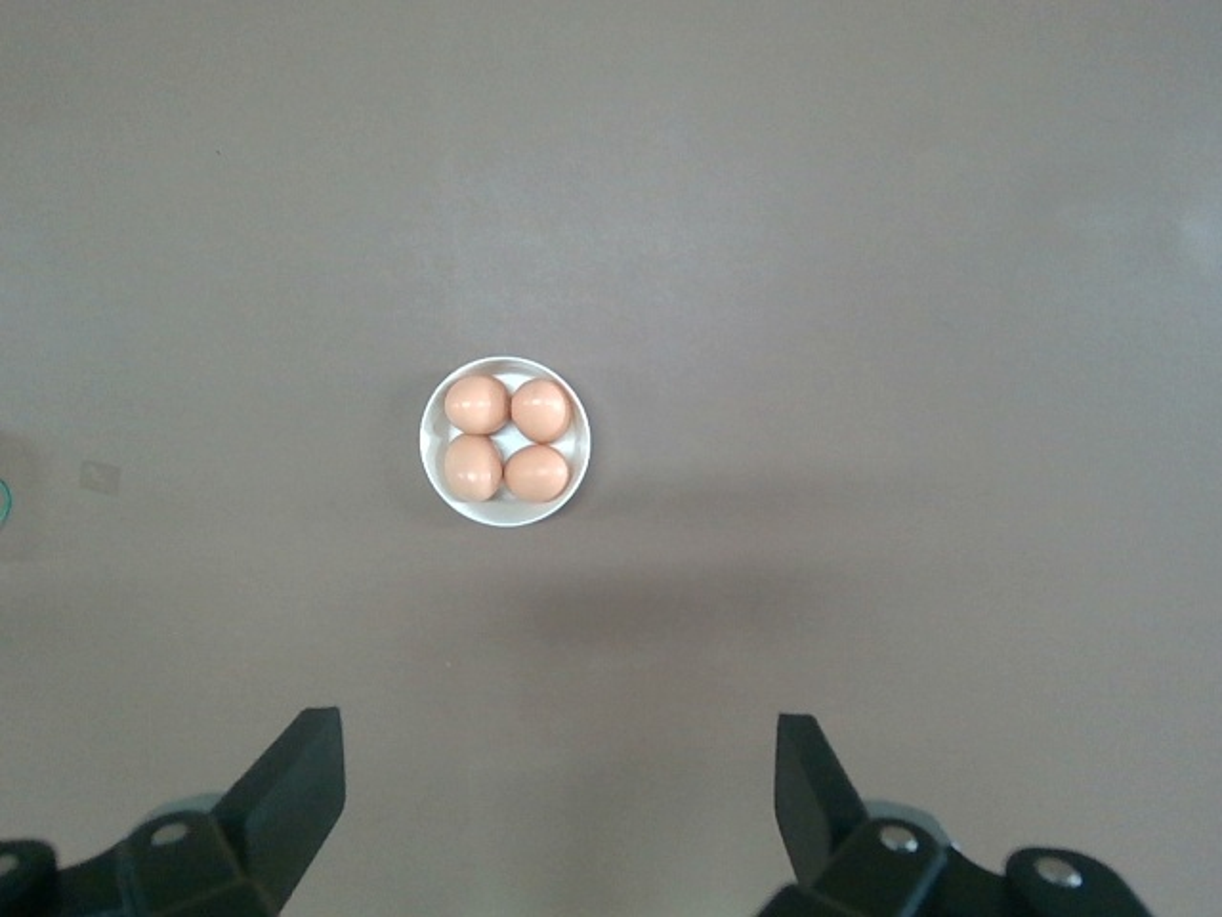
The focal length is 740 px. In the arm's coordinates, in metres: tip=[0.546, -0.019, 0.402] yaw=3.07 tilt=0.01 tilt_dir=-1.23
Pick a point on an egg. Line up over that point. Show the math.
Egg: at (478, 400)
Where the gripper would land: (597, 480)
Error right in the picture ~ -0.080 m
Error up in the picture ~ 0.063 m
Picture right, in the arm's axes = (cos(yaw), sin(yaw)) = (cos(3.07), sin(3.07)) = (-0.997, 0.072)
Picture up, in the arm's axes = (-sin(yaw), cos(yaw)) = (-0.072, -0.997)
Move = error right * picture right + error up * picture up = -0.080 * (-0.997, 0.072) + 0.063 * (-0.072, -0.997) = (0.075, -0.069) m
Target = tip + move = (0.546, -0.019) + (0.075, -0.069) = (0.621, -0.088) m
Distance to move = sqrt(0.075**2 + (-0.069)**2) = 0.102 m
Lined up before the move (within 0.02 m)? 0.102 >= 0.02, so no
